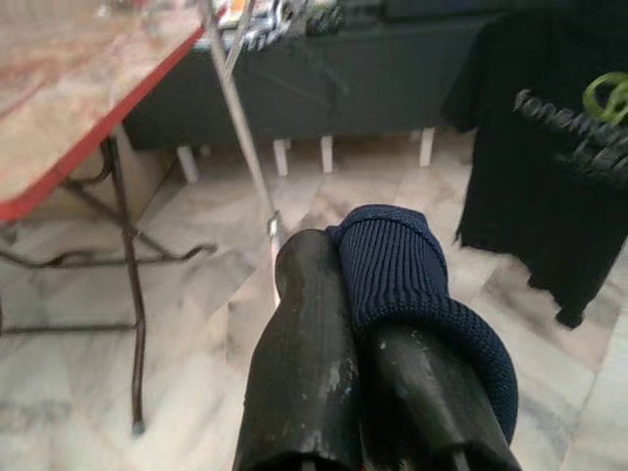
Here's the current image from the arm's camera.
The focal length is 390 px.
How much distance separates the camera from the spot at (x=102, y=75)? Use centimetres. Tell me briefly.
The distance between the lens and the spot at (x=102, y=75) is 53.4 cm.
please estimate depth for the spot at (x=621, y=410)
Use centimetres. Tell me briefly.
The camera sees the spot at (x=621, y=410) at a depth of 82.2 cm.
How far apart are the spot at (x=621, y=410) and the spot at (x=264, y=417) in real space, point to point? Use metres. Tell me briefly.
Taking depth into account, the spot at (x=621, y=410) and the spot at (x=264, y=417) are 1.064 m apart.
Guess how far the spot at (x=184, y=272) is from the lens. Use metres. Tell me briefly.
Seen from the camera, the spot at (x=184, y=272) lies at a depth of 1.250 m.
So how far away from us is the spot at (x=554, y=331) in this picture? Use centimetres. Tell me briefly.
Relative to the camera, the spot at (x=554, y=331) sits at a depth of 96.4 cm.
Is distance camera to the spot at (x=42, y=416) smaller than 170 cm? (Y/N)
Y
